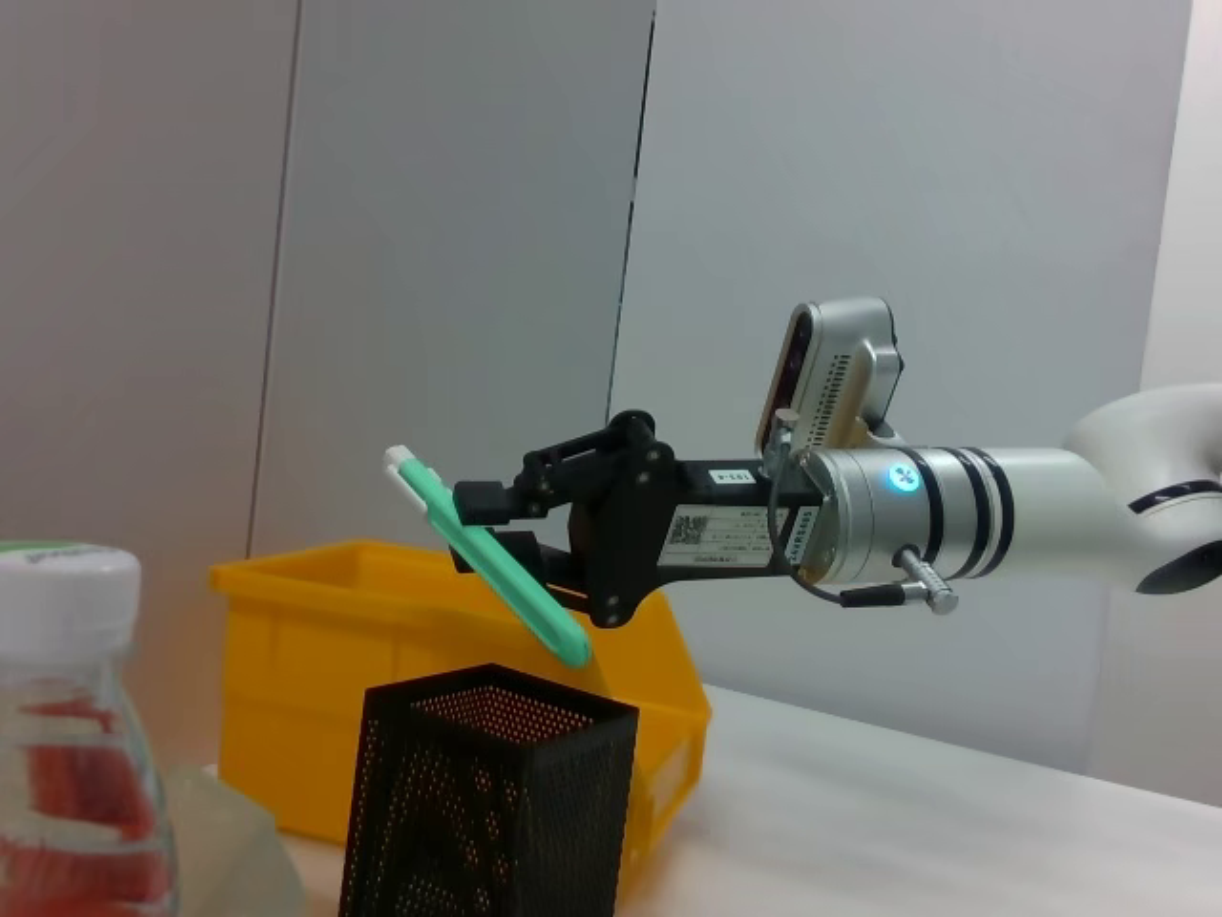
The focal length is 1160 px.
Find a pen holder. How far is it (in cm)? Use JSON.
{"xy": [493, 772], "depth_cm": 37.5}
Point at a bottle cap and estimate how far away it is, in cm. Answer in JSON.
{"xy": [69, 597], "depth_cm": 22.3}
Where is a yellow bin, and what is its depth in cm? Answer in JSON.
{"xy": [346, 619], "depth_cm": 52.5}
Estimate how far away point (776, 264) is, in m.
0.933
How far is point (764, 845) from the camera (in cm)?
61.1
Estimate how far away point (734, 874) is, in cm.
56.9
